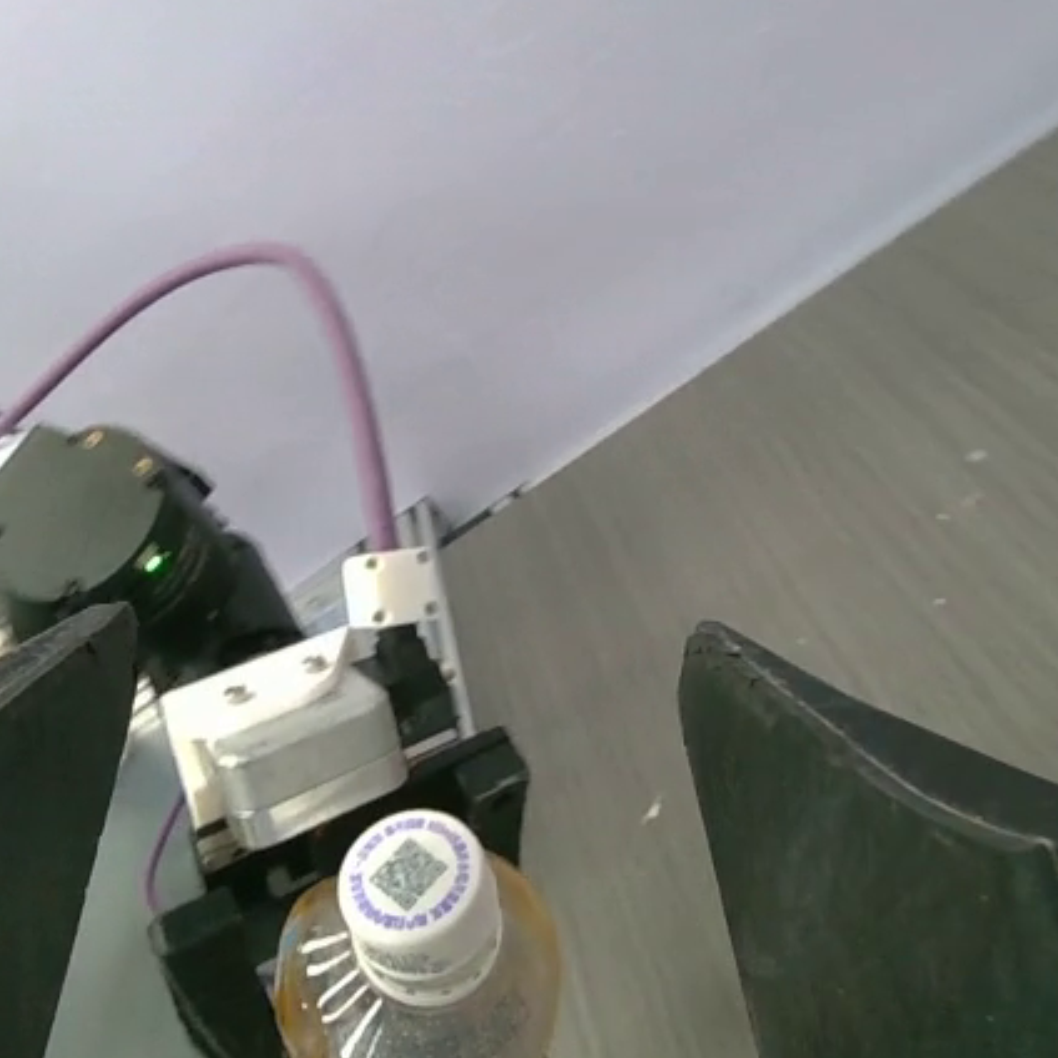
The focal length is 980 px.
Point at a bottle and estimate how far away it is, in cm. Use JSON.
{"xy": [420, 959], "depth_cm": 18.9}
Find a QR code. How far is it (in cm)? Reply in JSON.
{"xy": [412, 867], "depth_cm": 19.4}
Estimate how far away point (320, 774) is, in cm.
22.0
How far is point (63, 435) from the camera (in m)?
0.290
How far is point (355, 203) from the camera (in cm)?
71.5
